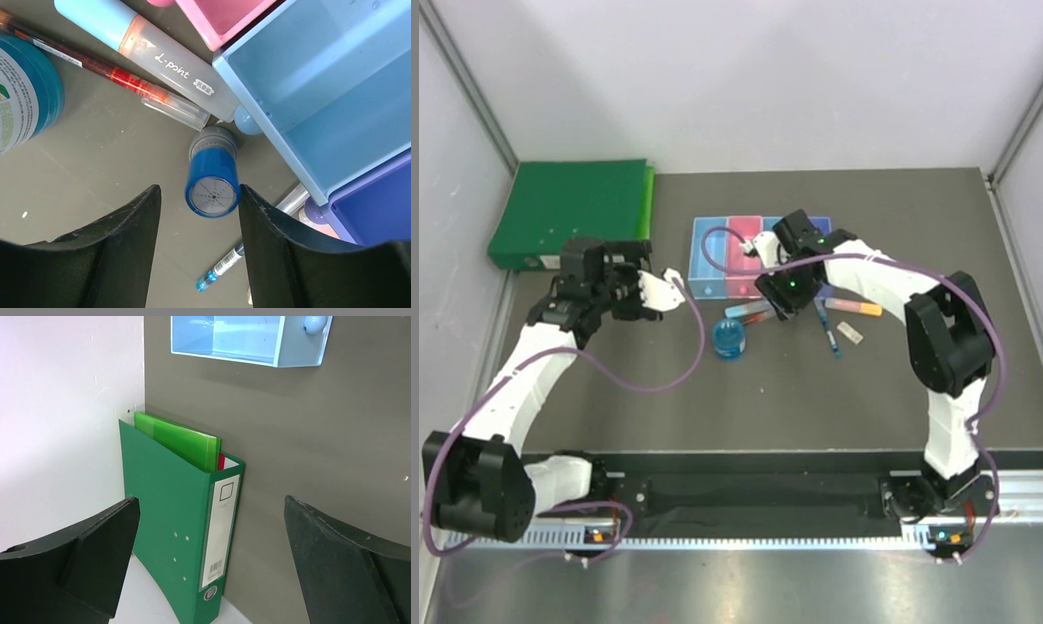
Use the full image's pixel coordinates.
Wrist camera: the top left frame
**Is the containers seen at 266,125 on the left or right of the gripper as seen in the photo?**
Right

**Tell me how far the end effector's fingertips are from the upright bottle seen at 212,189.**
Approx. 2.4 centimetres

